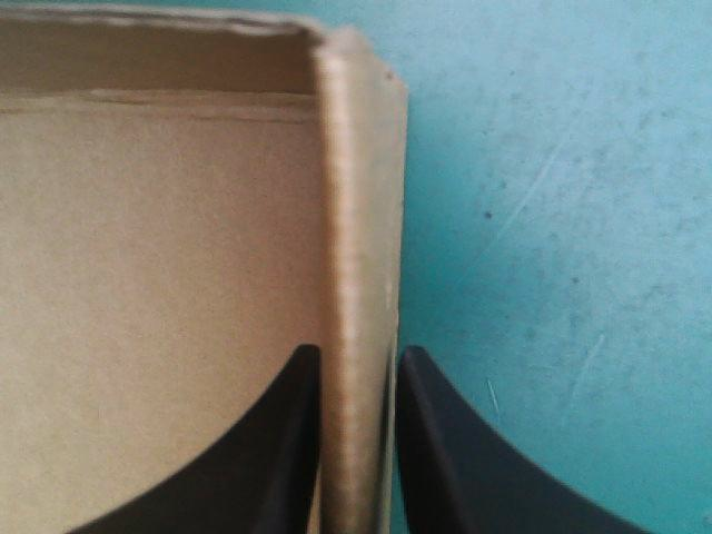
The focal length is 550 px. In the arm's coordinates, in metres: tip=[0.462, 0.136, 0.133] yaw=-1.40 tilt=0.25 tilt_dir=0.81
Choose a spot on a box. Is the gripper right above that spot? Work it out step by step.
Box: at (201, 169)
Spot straight below the gripper: (360, 385)
Gap right in the image ~ -0.057 m
Gap up in the image ~ 0.045 m
Image right, in the arm's axes = (cos(yaw), sin(yaw)) = (cos(-1.40), sin(-1.40)) = (0.170, -0.985)
Image up, in the arm's axes = (-sin(yaw), cos(yaw)) = (0.985, 0.170)
Move = gap right * image right + gap up * image up = -0.057 * (0.170, -0.985) + 0.045 * (0.985, 0.170) = (0.035, 0.064) m
Goal = tip + move = (0.462, 0.136) + (0.035, 0.064) = (0.497, 0.200) m
Distance to move = sqrt(0.035**2 + 0.064**2) = 0.073 m
Lined up (within 0.02 m)? 0.073 >= 0.02, so no
